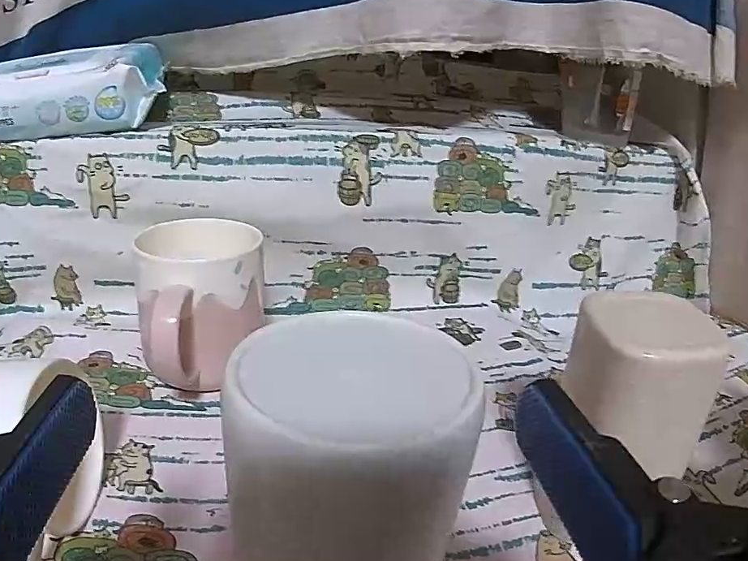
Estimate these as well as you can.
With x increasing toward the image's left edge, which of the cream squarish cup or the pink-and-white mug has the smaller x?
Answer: the cream squarish cup
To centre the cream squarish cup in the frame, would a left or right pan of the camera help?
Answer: right
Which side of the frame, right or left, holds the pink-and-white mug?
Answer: left
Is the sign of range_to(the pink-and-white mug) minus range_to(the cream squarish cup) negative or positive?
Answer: positive
